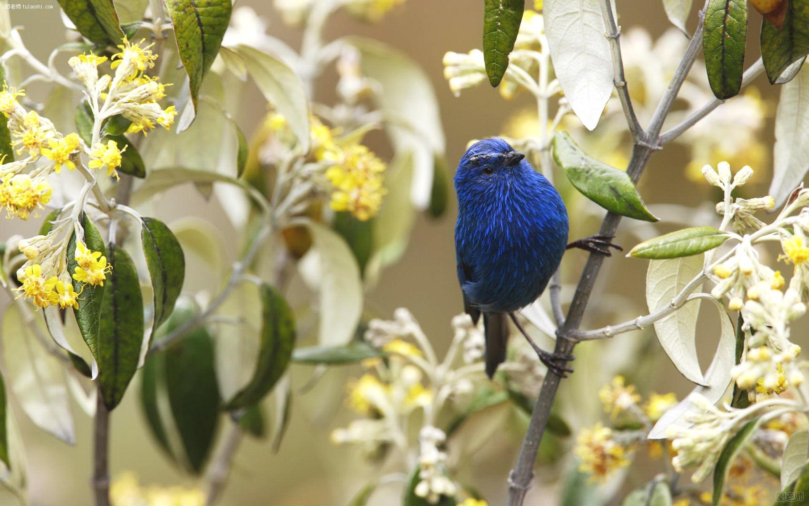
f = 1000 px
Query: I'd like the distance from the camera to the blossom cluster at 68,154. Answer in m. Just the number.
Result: 0.416
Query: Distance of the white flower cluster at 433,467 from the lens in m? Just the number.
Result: 0.520
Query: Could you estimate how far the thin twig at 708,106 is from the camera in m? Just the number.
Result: 0.447
